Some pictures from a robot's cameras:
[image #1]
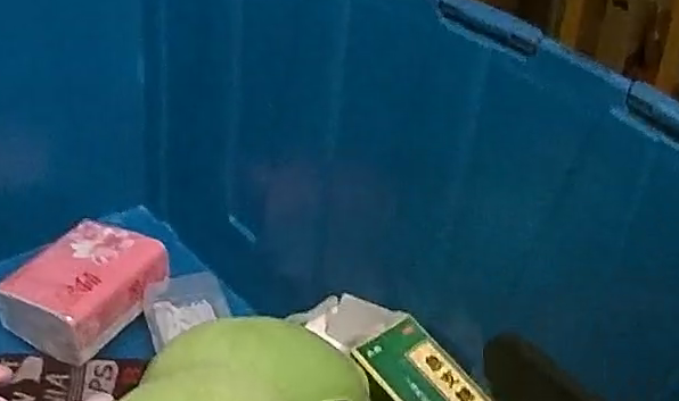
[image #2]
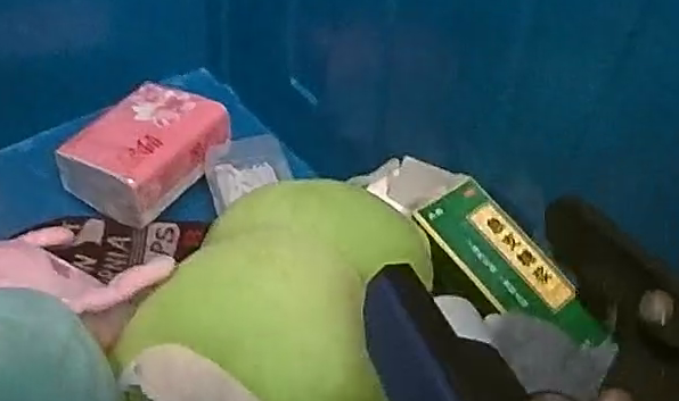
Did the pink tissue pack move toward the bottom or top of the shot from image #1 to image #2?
Top.
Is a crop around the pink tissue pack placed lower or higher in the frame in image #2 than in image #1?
Higher.
